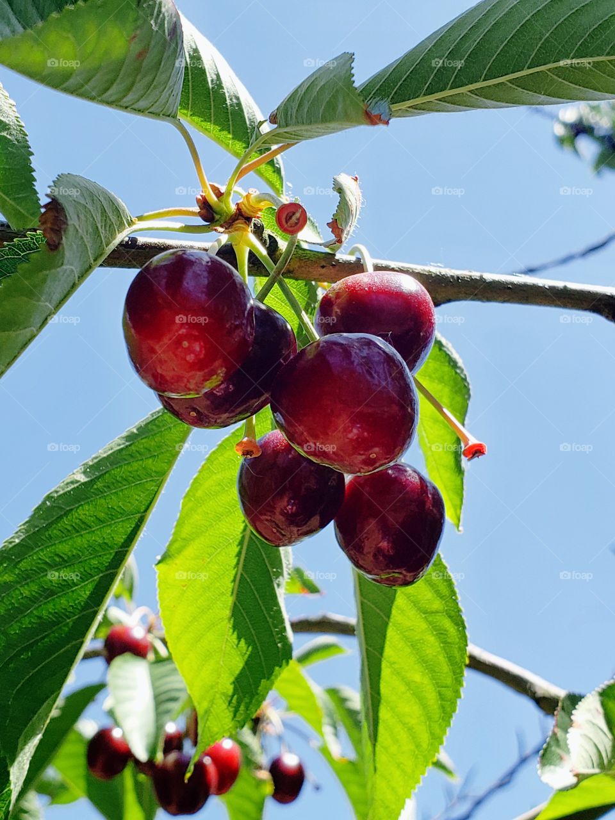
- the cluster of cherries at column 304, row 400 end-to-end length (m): 0.068
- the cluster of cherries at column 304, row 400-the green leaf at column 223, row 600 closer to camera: cluster of cherries
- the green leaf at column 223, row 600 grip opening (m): 0.027
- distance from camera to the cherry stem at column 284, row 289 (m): 0.208
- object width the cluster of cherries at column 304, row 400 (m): 0.047
